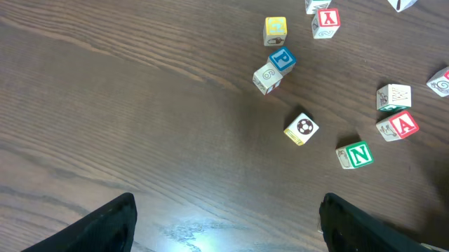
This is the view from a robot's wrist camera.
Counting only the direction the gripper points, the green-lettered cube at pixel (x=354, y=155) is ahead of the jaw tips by 17.5 cm.
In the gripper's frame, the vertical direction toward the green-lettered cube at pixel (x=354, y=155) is down.
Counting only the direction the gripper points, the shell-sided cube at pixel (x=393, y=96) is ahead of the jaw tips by 22.1 cm.
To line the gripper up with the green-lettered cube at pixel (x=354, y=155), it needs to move 16.6 cm to the right.
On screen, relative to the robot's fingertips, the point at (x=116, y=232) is lower.
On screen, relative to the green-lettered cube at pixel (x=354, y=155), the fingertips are lower.
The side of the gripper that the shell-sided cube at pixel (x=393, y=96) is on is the right.
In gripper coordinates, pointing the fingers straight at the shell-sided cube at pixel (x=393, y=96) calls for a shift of 22.7 cm to the right and 2.6 cm down.
